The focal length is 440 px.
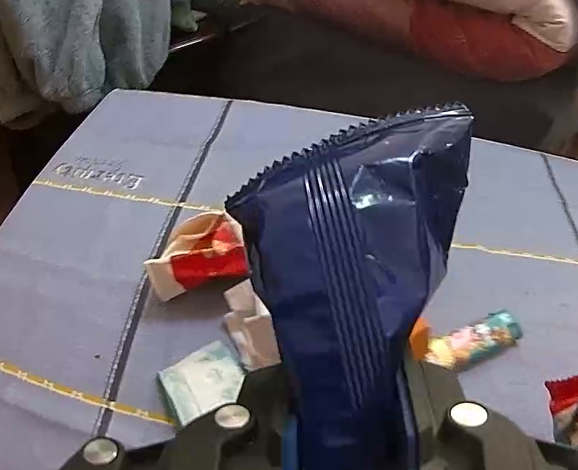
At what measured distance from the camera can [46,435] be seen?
196 mm

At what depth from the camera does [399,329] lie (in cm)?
8.7

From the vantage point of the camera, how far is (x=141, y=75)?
57.8 centimetres

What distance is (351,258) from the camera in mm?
89

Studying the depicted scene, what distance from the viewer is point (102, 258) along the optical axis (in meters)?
0.282

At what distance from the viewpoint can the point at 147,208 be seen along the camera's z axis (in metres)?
0.315

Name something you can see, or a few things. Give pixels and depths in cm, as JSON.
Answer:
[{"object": "blue-clothed table", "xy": [51, 290], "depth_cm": 26.1}, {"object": "blue wrapper", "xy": [355, 311], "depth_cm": 8.5}]

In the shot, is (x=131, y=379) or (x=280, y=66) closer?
(x=131, y=379)

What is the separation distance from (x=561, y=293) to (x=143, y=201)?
32.0 centimetres

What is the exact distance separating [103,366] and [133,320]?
0.115 ft

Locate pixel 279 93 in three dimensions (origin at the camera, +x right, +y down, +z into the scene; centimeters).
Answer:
(-2.0, -24.1, 72.2)

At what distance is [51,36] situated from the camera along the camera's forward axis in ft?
1.464

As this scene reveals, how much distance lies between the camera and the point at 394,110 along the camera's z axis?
584 millimetres

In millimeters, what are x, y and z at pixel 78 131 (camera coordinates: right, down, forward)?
(-206, -97, 381)

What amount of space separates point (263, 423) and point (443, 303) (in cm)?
21.7

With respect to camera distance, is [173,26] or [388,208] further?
[173,26]

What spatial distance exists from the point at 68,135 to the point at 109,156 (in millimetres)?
270

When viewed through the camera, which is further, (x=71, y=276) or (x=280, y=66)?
(x=280, y=66)
